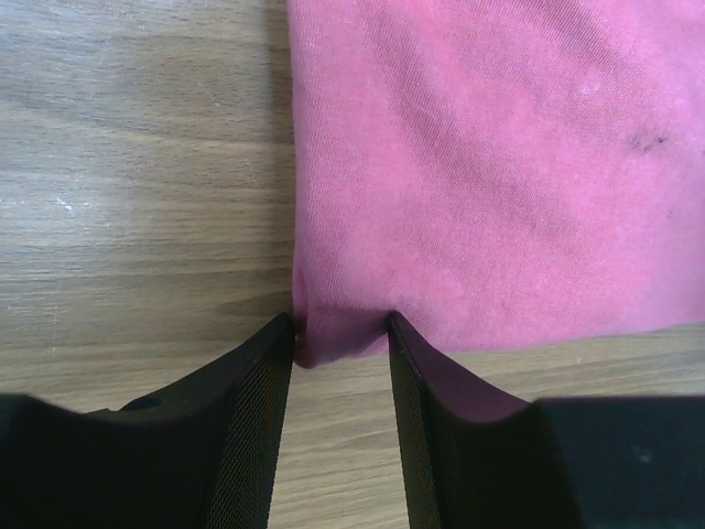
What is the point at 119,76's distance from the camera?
0.107 m

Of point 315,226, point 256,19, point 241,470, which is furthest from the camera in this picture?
point 315,226

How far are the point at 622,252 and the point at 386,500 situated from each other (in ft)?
0.533

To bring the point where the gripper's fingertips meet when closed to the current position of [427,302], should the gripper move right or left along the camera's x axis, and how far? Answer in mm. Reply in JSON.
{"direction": "right", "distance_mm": 32}

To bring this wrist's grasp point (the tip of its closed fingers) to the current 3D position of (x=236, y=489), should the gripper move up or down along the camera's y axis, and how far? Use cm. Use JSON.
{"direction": "down", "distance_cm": 2.5}

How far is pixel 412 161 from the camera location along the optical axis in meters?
0.136

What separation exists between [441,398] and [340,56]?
0.091m

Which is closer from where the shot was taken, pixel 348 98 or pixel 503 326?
pixel 348 98

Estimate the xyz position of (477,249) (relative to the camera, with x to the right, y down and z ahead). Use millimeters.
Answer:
(45, -8, 158)

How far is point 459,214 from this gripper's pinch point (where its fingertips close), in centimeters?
5.5

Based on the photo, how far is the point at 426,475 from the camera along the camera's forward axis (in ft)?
0.217

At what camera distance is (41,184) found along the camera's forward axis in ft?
0.367

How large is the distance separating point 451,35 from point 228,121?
68mm

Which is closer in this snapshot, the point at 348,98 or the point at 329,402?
the point at 348,98

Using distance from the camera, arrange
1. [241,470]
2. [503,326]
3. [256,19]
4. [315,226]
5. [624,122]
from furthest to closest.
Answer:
[503,326] > [624,122] > [315,226] > [256,19] > [241,470]

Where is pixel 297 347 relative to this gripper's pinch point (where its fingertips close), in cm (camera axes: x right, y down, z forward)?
(-1.4, 1.1, 0.2)

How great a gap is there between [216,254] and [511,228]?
104 millimetres

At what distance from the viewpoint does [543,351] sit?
0.204m

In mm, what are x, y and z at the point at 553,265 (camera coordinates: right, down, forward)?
(79, -2, 172)

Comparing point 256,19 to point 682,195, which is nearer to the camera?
point 256,19

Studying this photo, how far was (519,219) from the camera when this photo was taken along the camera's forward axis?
0.158 m

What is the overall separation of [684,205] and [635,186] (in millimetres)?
35

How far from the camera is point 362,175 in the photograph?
0.433 ft

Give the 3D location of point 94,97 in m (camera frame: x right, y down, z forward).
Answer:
(-0.066, -0.043, 0.107)

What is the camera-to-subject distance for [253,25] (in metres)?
0.111

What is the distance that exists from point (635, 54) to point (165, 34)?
0.146m

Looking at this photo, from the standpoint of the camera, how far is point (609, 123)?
0.500 feet
